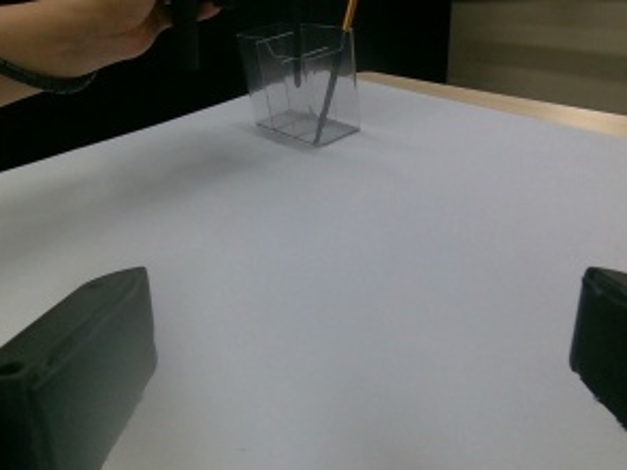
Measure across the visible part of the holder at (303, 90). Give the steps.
Physical size ~ 13.1 cm
Edges: (297, 27), (322, 145)
Size in pixels = sqrt((322 - 297)**2 + (145 - 27)**2) = 121 px
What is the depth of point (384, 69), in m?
1.246
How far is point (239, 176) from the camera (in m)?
0.440
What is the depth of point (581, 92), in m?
1.403
